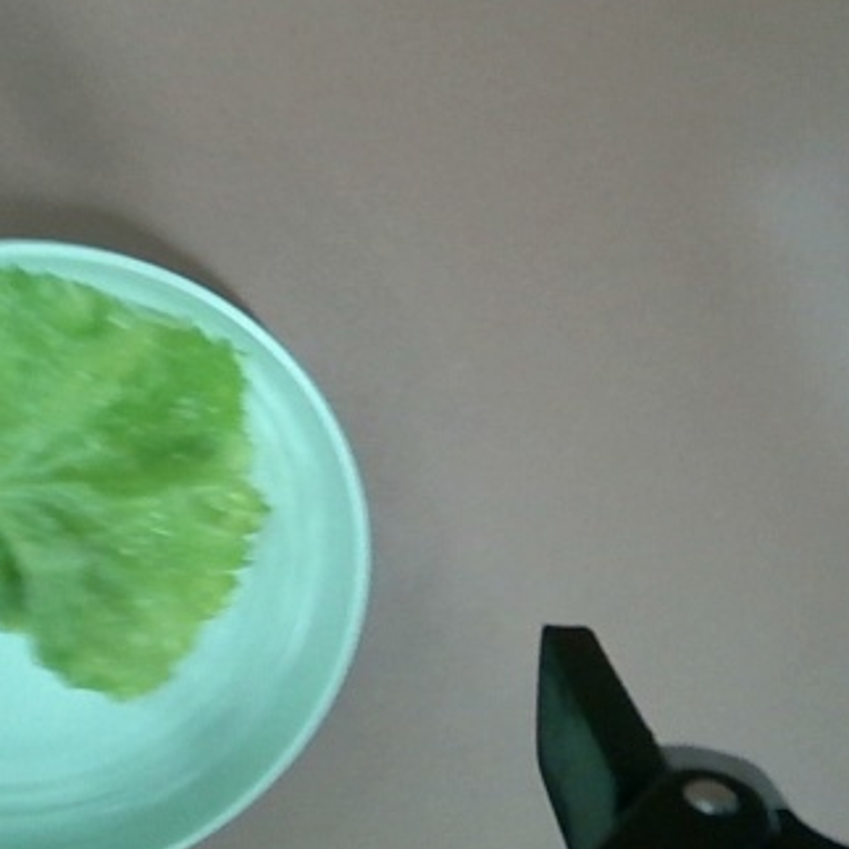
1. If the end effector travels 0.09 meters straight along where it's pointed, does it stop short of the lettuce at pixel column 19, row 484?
yes
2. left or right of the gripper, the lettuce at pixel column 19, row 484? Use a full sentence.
The lettuce at pixel column 19, row 484 is positioned to the gripper's left.
